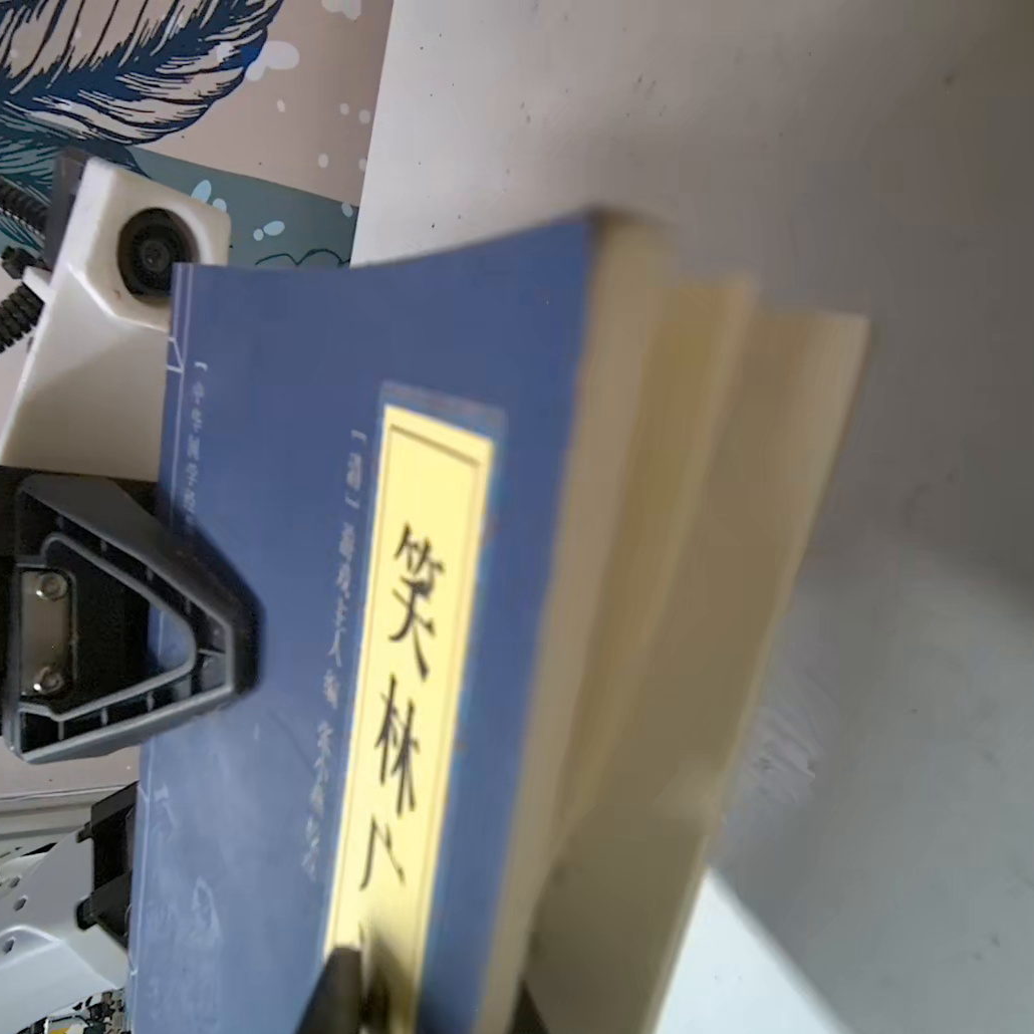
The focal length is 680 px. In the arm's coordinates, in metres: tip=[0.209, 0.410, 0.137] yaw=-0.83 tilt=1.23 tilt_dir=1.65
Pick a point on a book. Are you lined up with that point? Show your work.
Book: pixel (458, 437)
Spot straight below the gripper: (930, 878)
Gap right in the image ≈ 0.028 m (as if seen from straight overhead; perspective puts the point's pixel left of the landing spot)
Gap up in the image ≈ 0.063 m
Image right, in the arm's axes = (cos(yaw), sin(yaw)) = (cos(-0.83), sin(-0.83)) = (0.675, -0.738)
Image up, in the arm's axes = (-sin(yaw), cos(yaw)) = (0.738, 0.675)
Move = gap right × image right + gap up × image up = 0.028 × (0.675, -0.738) + 0.063 × (0.738, 0.675) = (0.065, 0.022) m
New position = tip + move = (0.209, 0.410) + (0.065, 0.022) = (0.274, 0.432) m
Distance to move = √(0.065² + 0.022²) = 0.069 m
Lined up (within 0.02 m)? 0.069 ≥ 0.02, so no
